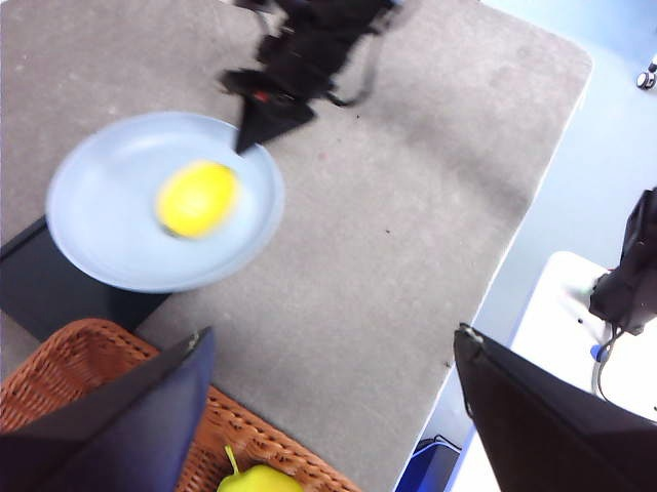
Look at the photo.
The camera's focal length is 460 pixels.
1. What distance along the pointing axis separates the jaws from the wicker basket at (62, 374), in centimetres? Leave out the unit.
20.9
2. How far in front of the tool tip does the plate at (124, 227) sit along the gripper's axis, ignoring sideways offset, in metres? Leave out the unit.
0.358
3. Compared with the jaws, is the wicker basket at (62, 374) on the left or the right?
left
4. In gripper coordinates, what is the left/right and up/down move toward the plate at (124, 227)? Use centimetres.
left by 22.5, down by 8.3
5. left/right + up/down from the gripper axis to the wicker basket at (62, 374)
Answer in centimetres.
left by 22.5, down by 16.2
